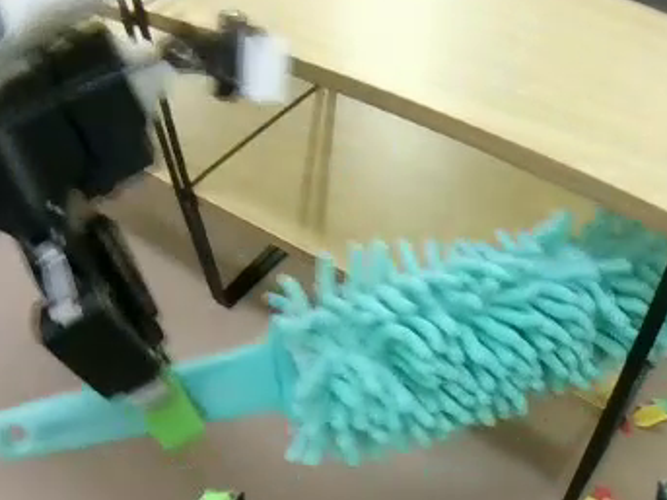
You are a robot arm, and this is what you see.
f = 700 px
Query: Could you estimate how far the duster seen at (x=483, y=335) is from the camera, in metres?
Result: Approx. 0.334 m
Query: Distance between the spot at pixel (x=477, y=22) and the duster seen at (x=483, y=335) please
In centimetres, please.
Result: Approx. 21.6 cm
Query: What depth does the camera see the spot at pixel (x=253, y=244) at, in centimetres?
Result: Approx. 79.3 cm
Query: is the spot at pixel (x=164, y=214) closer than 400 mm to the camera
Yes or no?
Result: No
